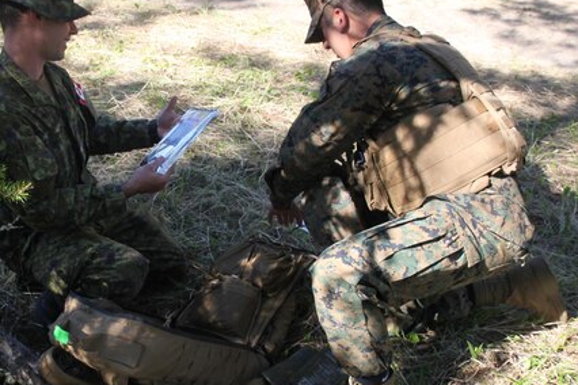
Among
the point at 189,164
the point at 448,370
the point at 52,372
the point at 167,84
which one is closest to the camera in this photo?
the point at 52,372

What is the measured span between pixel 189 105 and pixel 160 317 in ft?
8.17

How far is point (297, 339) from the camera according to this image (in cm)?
329

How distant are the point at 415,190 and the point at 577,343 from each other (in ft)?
3.28

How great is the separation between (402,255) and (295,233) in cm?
147

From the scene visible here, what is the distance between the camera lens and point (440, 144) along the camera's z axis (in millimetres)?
2946

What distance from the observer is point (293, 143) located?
3.15 m

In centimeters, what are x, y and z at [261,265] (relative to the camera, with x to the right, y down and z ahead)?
(-13, 32, 324)

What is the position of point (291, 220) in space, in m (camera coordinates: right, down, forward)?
(0.01, 0.14, 3.57)

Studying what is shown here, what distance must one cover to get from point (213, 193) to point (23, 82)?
5.55 feet

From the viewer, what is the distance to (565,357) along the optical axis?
3.20 m

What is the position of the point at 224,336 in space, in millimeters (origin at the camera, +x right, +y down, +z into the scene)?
(-269, 600, 3018)

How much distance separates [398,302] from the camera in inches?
110

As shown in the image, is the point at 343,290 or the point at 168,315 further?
the point at 168,315

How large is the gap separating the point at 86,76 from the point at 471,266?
417 cm

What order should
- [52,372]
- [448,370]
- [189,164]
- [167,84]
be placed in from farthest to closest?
1. [167,84]
2. [189,164]
3. [448,370]
4. [52,372]

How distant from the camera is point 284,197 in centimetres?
344

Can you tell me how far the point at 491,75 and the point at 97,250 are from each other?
432cm

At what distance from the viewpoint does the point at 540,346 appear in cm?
325

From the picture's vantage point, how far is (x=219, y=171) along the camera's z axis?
4682mm

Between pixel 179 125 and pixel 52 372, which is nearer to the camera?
pixel 52 372

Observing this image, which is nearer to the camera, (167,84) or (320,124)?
(320,124)

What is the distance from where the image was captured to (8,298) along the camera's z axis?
341 centimetres
